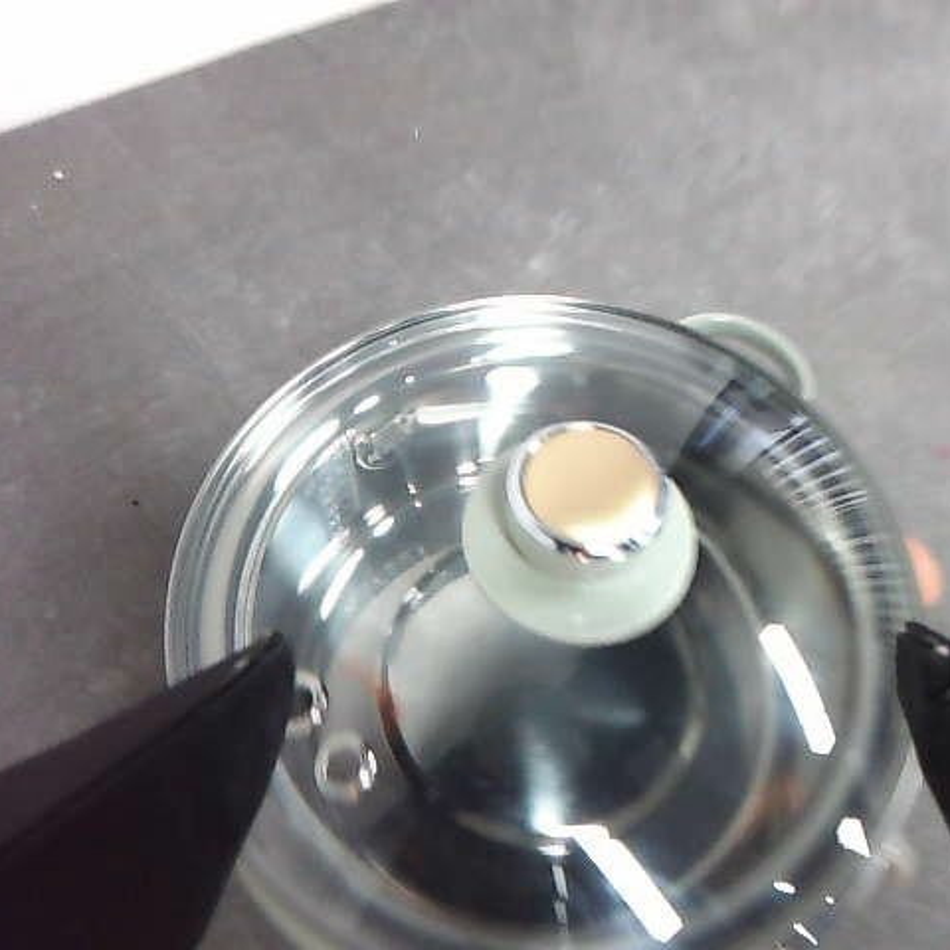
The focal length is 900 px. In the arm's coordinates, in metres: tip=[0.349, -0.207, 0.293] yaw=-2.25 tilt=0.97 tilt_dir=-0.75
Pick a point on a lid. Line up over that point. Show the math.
Lid: pixel (578, 578)
Going straight down, the gripper lands at: (534, 943)
Offset right in the picture ≈ 0.004 m
Offset up in the picture ≈ 0.065 m
Picture right, in the arm's axes = (cos(yaw), sin(yaw)) = (cos(-2.25), sin(-2.25)) = (-0.628, -0.778)
Picture up, in the arm's axes = (-sin(yaw), cos(yaw)) = (0.778, -0.628)
Move = offset right × picture right + offset up × picture up = 0.004 × (-0.628, -0.778) + 0.065 × (0.778, -0.628) = (0.048, -0.044) m
New position = tip + move = (0.349, -0.207) + (0.048, -0.044) = (0.397, -0.251) m
Distance to move = √(0.048² + (-0.044)²) = 0.065 m
Already lined up (within 0.02 m)? 0.065 ≥ 0.02, so no
